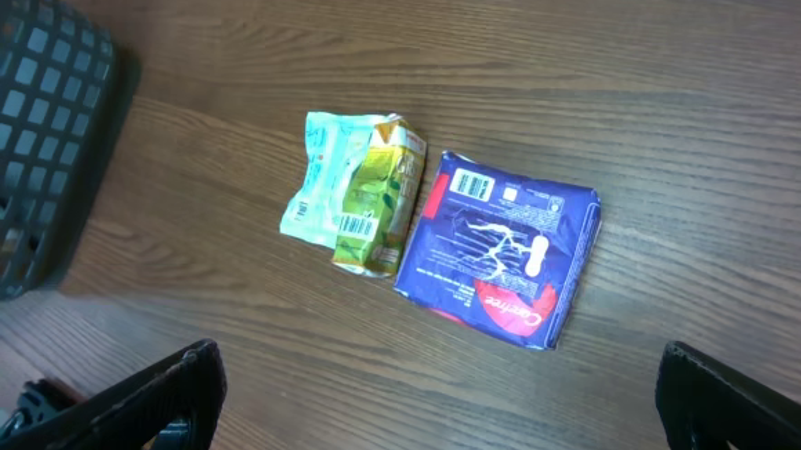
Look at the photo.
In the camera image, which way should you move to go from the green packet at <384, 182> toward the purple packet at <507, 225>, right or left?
right
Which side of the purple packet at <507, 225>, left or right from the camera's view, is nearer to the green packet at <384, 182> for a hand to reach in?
left
